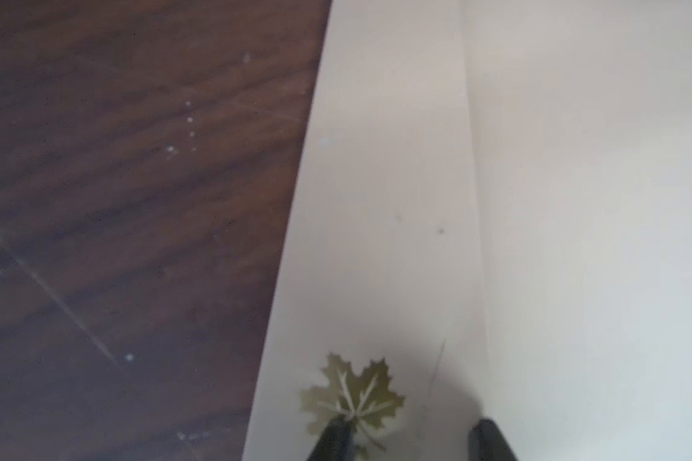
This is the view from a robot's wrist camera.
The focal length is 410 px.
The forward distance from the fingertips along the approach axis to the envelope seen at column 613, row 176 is 1.9 centimeters.
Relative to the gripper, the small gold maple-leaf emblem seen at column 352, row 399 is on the left.
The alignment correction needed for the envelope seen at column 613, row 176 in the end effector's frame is 4.6 centimeters to the right and 4.6 centimeters up.
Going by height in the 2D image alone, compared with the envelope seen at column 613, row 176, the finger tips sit lower.
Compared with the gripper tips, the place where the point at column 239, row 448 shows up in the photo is lower.
